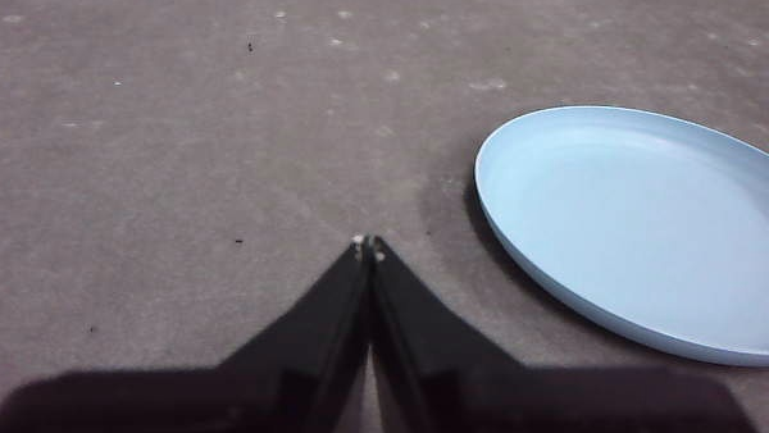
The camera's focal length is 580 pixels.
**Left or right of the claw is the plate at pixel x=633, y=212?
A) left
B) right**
B

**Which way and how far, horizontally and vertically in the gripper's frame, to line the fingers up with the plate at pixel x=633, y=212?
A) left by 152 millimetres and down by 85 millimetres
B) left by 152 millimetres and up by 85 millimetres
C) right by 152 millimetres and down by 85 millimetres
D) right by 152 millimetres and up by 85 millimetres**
C

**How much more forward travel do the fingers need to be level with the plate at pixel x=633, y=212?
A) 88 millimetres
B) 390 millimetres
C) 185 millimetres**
C

